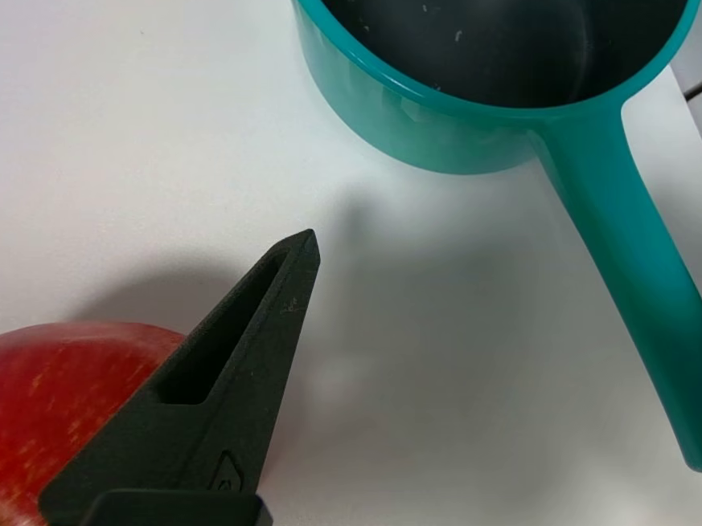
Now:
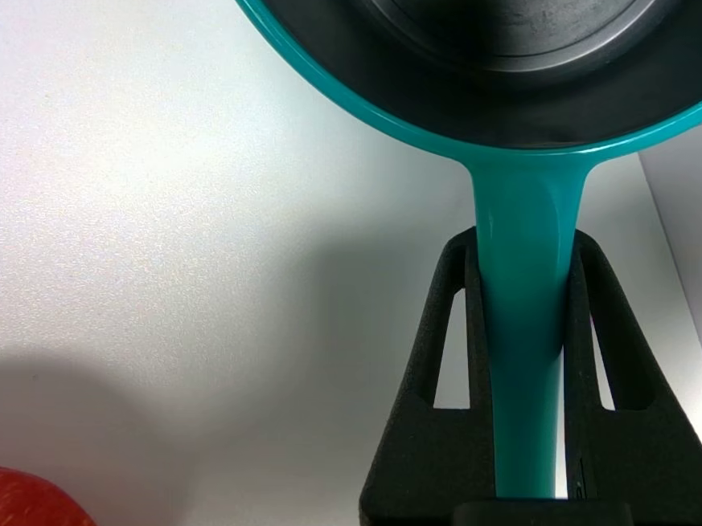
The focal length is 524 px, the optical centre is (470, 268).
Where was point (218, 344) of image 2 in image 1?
[330, 265]
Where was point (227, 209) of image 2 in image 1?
[339, 159]
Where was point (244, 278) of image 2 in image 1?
[350, 213]
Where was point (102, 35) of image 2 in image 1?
[250, 29]
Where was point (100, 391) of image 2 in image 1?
hidden
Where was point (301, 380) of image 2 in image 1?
[395, 300]
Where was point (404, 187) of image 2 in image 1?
hidden
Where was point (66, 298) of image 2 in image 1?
[221, 224]
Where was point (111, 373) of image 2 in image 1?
hidden
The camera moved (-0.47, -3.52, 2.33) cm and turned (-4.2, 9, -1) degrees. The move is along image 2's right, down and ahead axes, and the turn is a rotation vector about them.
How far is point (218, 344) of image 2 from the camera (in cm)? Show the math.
Same point in image 1: (330, 265)
Lens distortion: small
Without the rotation = (330, 265) rotated by (4.2, -9, 1) degrees = (237, 222)
Shift in y = 222 - 344 = -122 px
Pixels from centre = 222 - 268 = -46 px
Depth = (focal length · move down - pixels from centre · move ahead) / shift = (524 · (-3.52) - (-46) · 2.33) / (-122) = (-1844.48 - (-107.18)) / (-122) = -1737.3 / (-122) = 14.2 cm
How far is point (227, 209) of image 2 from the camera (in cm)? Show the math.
Same point in image 1: (339, 159)
Lens distortion: small
Without the rotation = (339, 159) rotated by (4.2, -9, 1) degrees = (246, 108)
Shift in y = 108 - 209 = -101 px
Pixels from centre = 108 - 268 = -160 px
Depth = (focal length · move down - pixels from centre · move ahead) / shift = (524 · (-3.52) - (-160) · 2.33) / (-101) = (-1844.48 - (-372.8)) / (-101) = -1471.68 / (-101) = 14.6 cm
